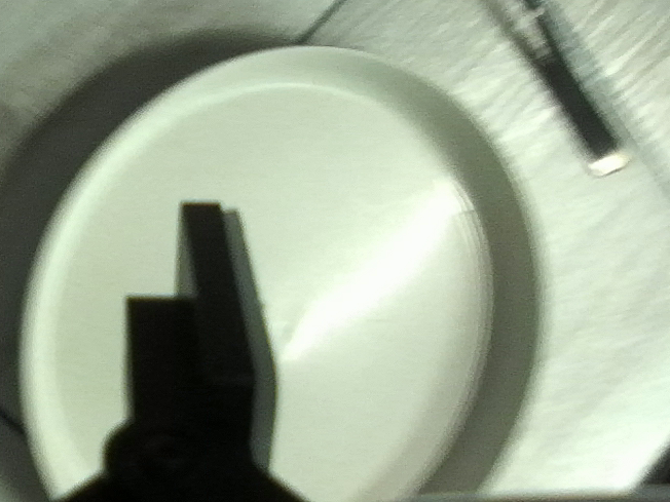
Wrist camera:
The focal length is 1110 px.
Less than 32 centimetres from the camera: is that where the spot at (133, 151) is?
No.
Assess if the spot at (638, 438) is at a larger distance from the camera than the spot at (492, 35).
Yes.
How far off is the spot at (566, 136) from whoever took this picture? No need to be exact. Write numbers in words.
Fifty-eight centimetres.
